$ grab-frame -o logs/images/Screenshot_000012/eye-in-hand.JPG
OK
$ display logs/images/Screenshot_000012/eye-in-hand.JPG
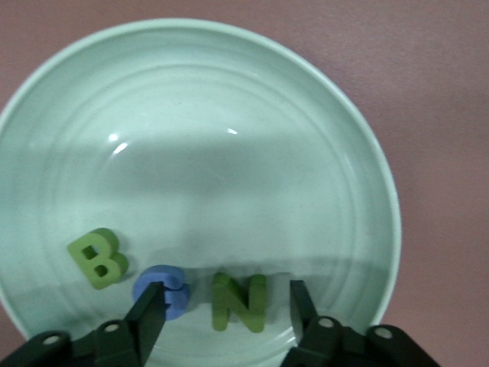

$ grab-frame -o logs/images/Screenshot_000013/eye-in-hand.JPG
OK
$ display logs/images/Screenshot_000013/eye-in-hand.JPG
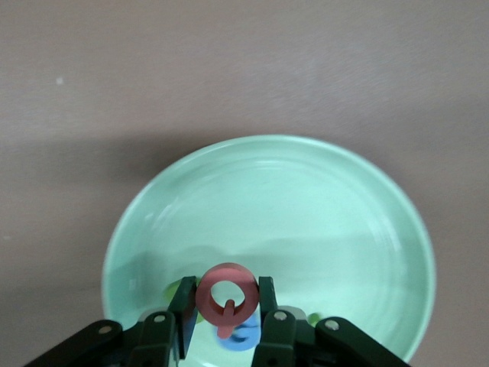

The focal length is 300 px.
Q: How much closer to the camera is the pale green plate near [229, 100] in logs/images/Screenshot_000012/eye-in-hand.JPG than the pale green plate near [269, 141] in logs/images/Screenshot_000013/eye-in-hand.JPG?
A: 2.2 cm
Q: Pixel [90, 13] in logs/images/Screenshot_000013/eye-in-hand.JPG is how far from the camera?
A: 16.6 cm
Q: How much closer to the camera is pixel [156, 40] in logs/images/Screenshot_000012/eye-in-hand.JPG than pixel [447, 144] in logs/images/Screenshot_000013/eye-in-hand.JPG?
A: 5.8 cm
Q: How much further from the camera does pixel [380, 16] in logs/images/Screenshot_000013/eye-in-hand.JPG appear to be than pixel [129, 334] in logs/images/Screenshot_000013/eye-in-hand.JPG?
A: 5.3 cm
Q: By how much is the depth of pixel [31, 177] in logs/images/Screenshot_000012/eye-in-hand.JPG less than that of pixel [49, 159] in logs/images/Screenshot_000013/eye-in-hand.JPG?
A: 3.6 cm
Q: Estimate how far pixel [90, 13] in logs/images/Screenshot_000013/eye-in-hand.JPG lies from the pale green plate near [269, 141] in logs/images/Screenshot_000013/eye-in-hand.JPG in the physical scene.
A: 12.5 cm
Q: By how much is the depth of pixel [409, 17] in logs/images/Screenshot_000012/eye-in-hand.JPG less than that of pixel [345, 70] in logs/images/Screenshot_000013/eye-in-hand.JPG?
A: 4.2 cm
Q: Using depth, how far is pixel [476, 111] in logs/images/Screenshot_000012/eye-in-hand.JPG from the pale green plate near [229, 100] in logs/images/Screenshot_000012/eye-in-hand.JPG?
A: 11.6 cm
